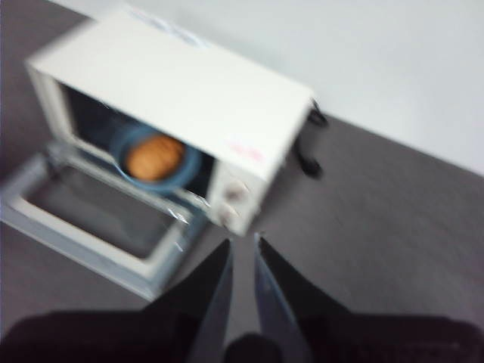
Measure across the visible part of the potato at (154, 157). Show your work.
Real span ≈ 6.4 cm
Edge pixels: (144, 139), (166, 177)
Span in pixels = √((166 - 144)² + (177 - 139)²) = 44 px
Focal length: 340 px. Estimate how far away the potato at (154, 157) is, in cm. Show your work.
Depth = focal length · real span / span in pixels = 340 · 6.4 / 44 = 49.5 cm
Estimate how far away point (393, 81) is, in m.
0.715
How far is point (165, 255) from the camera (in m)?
0.520
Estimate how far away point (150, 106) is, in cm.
45.0
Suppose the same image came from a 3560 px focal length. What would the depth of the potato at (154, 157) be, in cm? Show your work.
Depth = focal length · real span / span in pixels = 3560 · 6.4 / 44 = 517.8 cm
